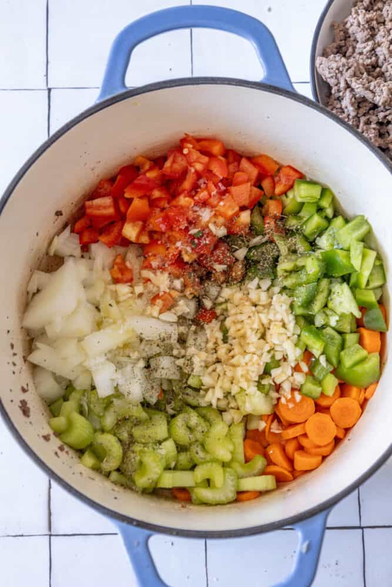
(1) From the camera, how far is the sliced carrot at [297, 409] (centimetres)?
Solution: 65.1 cm
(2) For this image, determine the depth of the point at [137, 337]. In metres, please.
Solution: 0.655 m
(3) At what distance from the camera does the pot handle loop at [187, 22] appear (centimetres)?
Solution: 59.2 cm
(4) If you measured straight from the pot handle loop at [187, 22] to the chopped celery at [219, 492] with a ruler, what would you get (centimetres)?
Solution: 32.3 cm
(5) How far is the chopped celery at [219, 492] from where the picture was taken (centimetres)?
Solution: 63.5 cm
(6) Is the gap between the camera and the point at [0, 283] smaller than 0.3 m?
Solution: no
